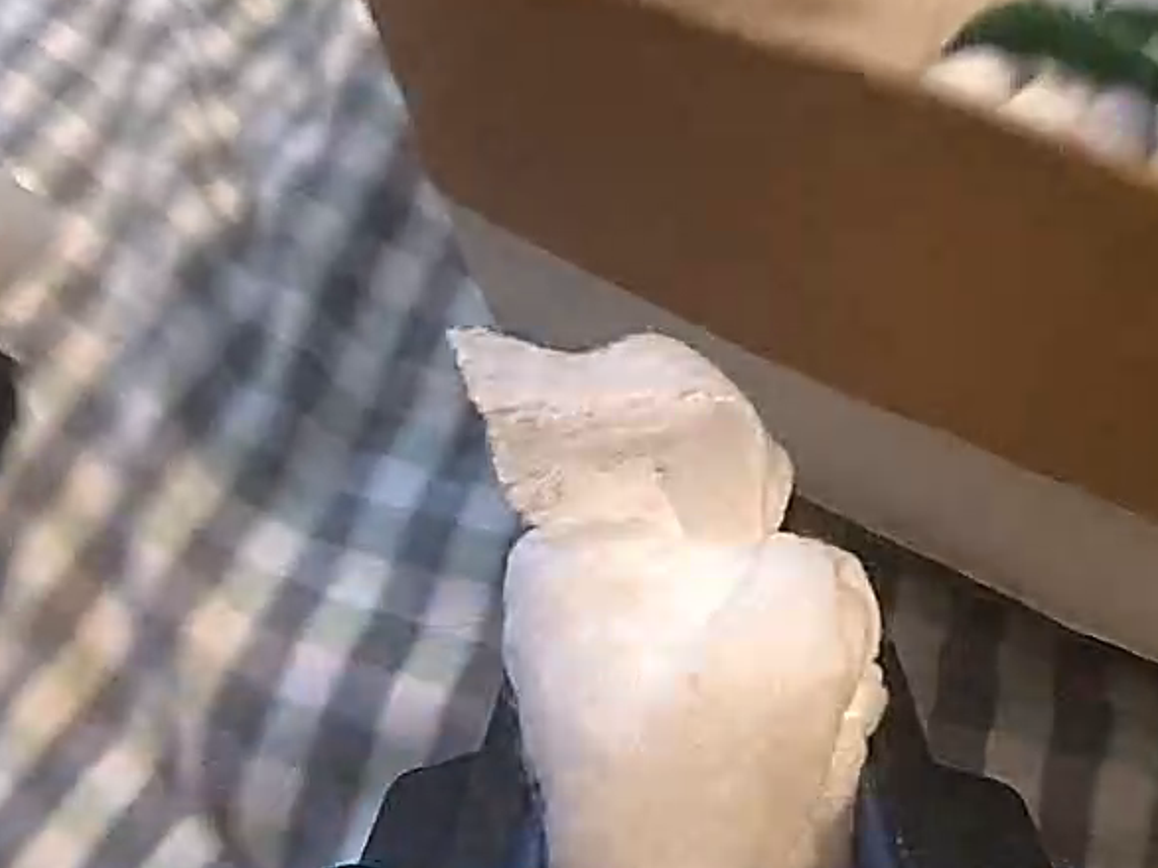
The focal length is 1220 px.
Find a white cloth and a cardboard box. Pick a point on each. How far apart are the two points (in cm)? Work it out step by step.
White cloth: pixel (689, 655), depth ≈ 9.1 cm
Cardboard box: pixel (1074, 379), depth ≈ 11.9 cm
Difference in the image plane ≈ 4.4 cm
Depth difference = 11.9 − 9.1 = 2.8 cm
Distance = √(difference in the image plane² + depth difference²) = √(4.4² + 2.8²) = 5.2 cm
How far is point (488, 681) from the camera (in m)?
0.181
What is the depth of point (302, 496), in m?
0.209
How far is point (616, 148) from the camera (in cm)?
13.3
